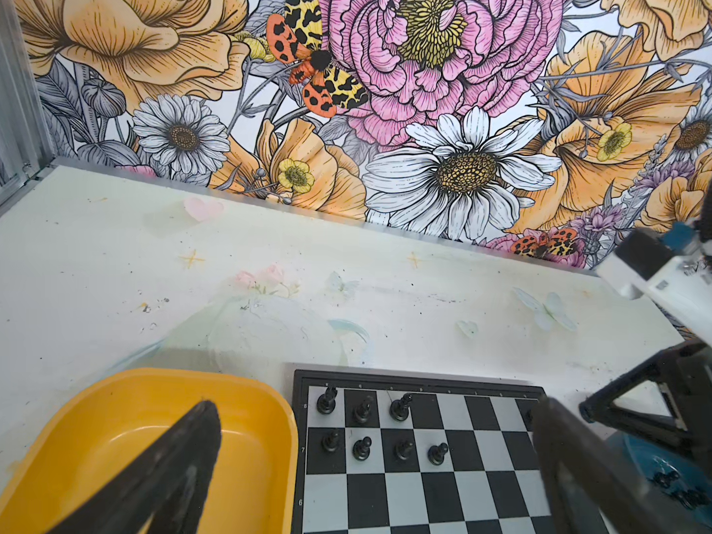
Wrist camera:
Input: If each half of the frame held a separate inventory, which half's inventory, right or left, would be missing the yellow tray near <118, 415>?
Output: right
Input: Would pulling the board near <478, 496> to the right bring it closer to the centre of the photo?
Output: no
